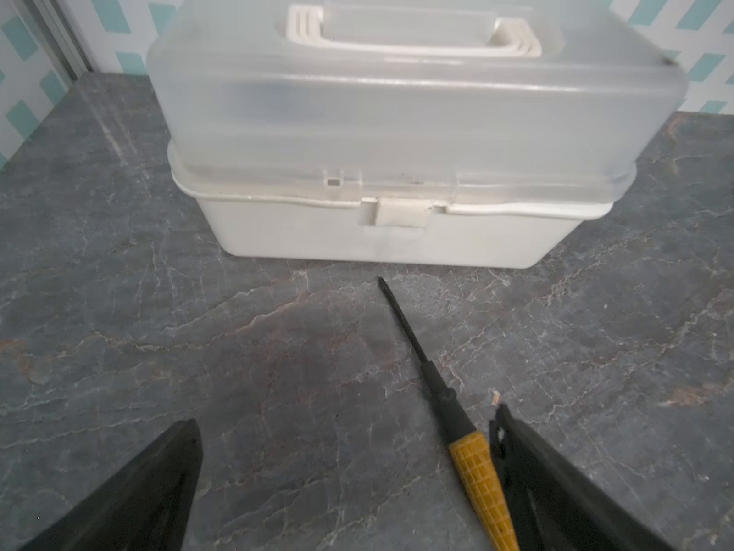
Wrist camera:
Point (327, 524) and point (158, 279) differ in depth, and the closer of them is point (327, 524).
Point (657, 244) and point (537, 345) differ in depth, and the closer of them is point (537, 345).
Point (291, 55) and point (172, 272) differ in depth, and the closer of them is point (291, 55).
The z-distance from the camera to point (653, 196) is 12.9 inches.
